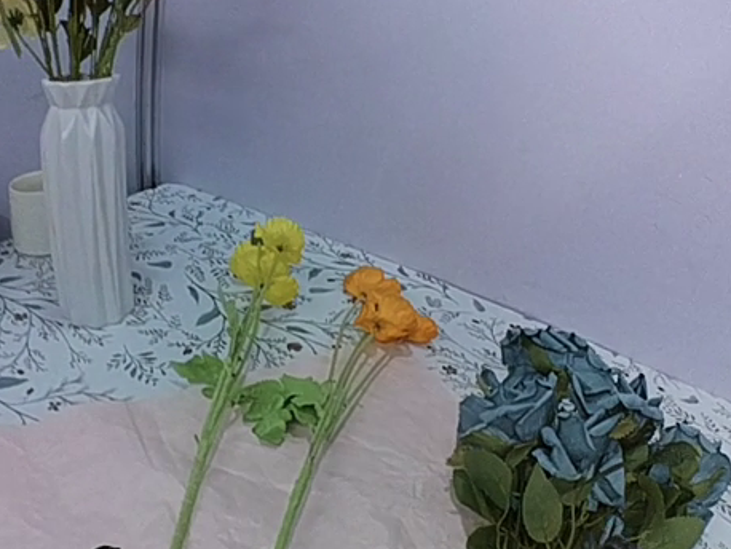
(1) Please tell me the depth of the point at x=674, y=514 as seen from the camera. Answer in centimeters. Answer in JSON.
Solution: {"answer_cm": 30.5}
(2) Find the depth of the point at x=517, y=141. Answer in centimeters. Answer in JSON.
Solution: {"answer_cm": 56.0}
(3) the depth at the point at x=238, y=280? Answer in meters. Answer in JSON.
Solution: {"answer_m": 0.613}
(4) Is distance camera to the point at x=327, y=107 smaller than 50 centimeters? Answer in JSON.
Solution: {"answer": false}
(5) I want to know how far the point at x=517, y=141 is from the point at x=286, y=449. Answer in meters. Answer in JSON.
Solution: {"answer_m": 0.393}
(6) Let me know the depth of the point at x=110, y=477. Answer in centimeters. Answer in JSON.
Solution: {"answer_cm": 33.6}
